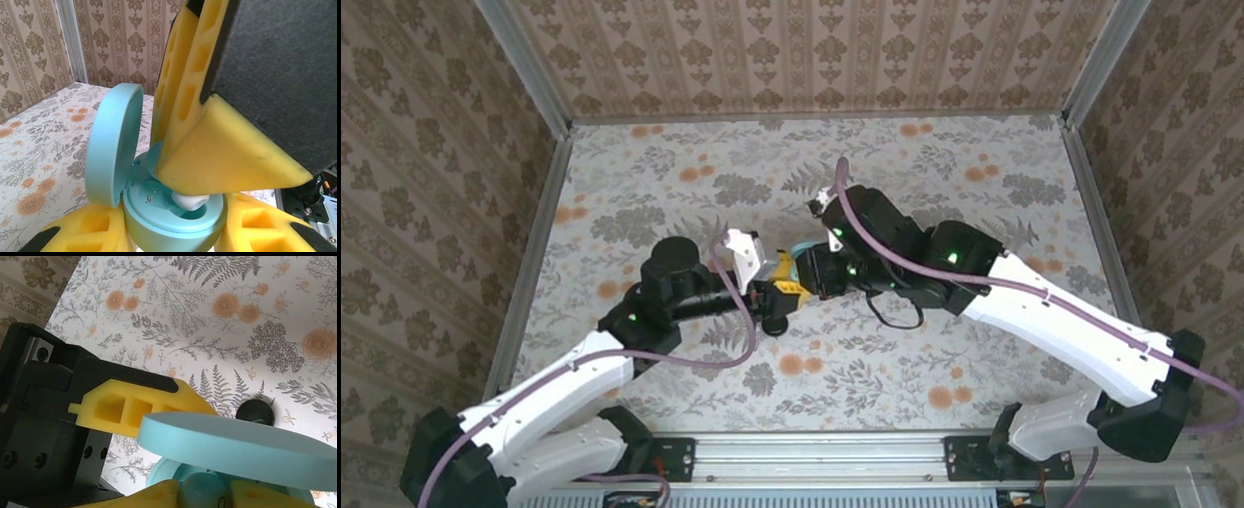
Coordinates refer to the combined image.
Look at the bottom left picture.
Depth reading at the turquoise earbud located at (x=203, y=502), in cm?
Answer: 8.0cm
